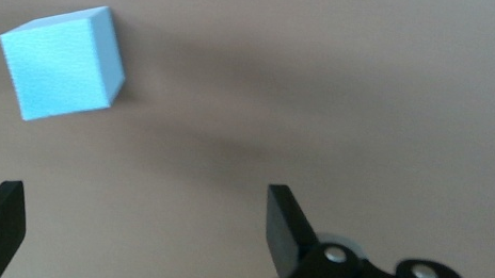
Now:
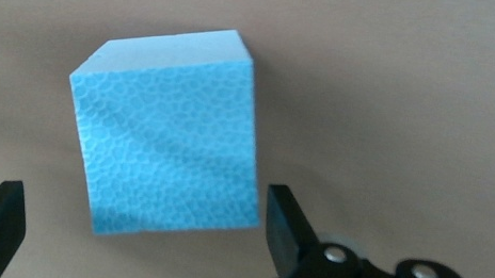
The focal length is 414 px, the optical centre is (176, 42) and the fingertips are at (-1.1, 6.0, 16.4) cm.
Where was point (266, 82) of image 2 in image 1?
[132, 36]
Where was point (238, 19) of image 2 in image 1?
[112, 0]
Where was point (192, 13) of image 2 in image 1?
out of view
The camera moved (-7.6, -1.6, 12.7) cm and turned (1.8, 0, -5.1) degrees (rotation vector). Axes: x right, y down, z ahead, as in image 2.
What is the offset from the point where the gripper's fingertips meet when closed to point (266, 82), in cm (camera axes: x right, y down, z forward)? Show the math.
Match in image 1: (132, 36)
Lens distortion: small
With the camera's turn undone = (132, 36) rotated by (-1.8, 0, 5.1) degrees = (132, 45)
Parallax in x = 132 - 266 = -134 px
Pixels from centre = 132 - 176 = -44 px
Depth = (focal length · move right - pixels from centre · move ahead) / parallax = (414 · (-7.6) - (-44) · 12.7) / (-134) = (-3146.4 - (-558.8)) / (-134) = -2587.6 / (-134) = 19.3 cm
Right of the camera = (x - centre x) · depth / focal length = (266 - 176) · 19.3 / 414 = 4.2 cm
Down from the camera = (y - centre y) · depth / focal length = (82 - 42) · 19.3 / 414 = 1.9 cm
From the fingertips = (right, down, depth) - fingertips = (4.2, 1.9, 19.3) - (-1.1, 6.0, 16.4) = (5.3, -4.1, 2.9) cm
Would the fingertips close on that exact spot? no
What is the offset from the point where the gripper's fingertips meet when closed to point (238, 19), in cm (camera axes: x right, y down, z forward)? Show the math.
Match in image 1: (112, 0)
Lens distortion: small
With the camera's turn undone = (112, 0) rotated by (-1.8, 0, 5.1) degrees = (116, 8)
Parallax in x = 116 - 238 = -122 px
Pixels from centre = 116 - 176 = -60 px
Depth = (focal length · move right - pixels from centre · move ahead) / parallax = (414 · (-7.6) - (-60) · 12.7) / (-122) = (-3146.4 - (-762)) / (-122) = -2384.4 / (-122) = 19.5 cm
Right of the camera = (x - centre x) · depth / focal length = (238 - 176) · 19.5 / 414 = 2.9 cm
Down from the camera = (y - centre y) · depth / focal length = (19 - 42) · 19.5 / 414 = -1.1 cm
From the fingertips = (right, down, depth) - fingertips = (2.9, -1.1, 19.5) - (-1.1, 6.0, 16.4) = (4.0, -7.1, 3.1) cm
Would the fingertips close on that exact spot? no
